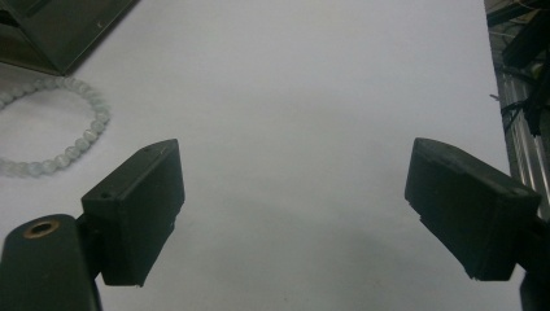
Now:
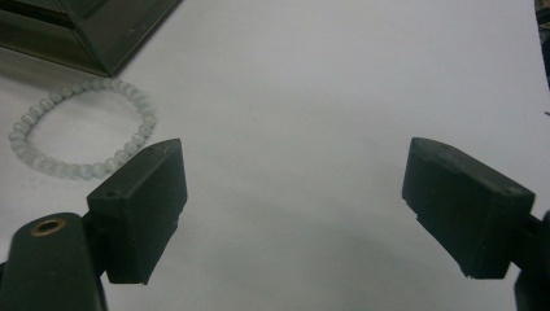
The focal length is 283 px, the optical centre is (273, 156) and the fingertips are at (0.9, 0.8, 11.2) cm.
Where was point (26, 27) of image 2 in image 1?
out of view
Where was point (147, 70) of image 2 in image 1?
[102, 68]
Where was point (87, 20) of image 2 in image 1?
[32, 17]
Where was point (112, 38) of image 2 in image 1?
[62, 36]
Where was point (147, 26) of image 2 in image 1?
[102, 25]
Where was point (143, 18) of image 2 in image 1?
[97, 17]
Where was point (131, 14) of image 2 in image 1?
[84, 13]
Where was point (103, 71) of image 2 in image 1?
[55, 70]
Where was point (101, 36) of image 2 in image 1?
[50, 35]
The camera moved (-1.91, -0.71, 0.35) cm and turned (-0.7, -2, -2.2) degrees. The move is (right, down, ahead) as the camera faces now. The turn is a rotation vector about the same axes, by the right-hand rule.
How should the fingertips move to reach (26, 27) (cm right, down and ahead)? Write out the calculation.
In image 1: out of view, so can't triangulate
Depth by eye ~ 14.5 cm
Right of the camera ~ -12.8 cm
Down from the camera ~ -6.7 cm
From the fingertips = (right, down, depth) - fingertips = (-12.8, -6.7, 14.5) - (0.9, 0.8, 11.2) = (-13.7, -7.5, 3.3) cm
Would closing now pinch that exact spot? no
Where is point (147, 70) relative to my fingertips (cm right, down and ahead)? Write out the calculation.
In image 1: (102, 68)
Lens distortion: small
Without the rotation = (102, 68) rotated by (0.7, 2, 2.2) degrees = (118, 60)
Disparity in x = 118 - 147 = -29 px
Pixels from centre = 118 - 273 = -155 px
Depth = (focal length * move right - pixels from centre * move ahead) / disparity = (283 * (-1.91) - (-155) * 0.35) / (-29) = (-540.53 - (-54.25)) / (-29) = -486.28 / (-29) = 16.8 cm
Right of the camera = (x - centre x) * depth / focal length = (147 - 273) * 16.8 / 283 = -7.5 cm
Down from the camera = (y - centre y) * depth / focal length = (70 - 156) * 16.8 / 283 = -5.1 cm
From the fingertips = (right, down, depth) - fingertips = (-7.5, -5.1, 16.8) - (0.9, 0.8, 11.2) = (-8.4, -5.9, 5.6) cm
Would closing now pinch that exact spot? no
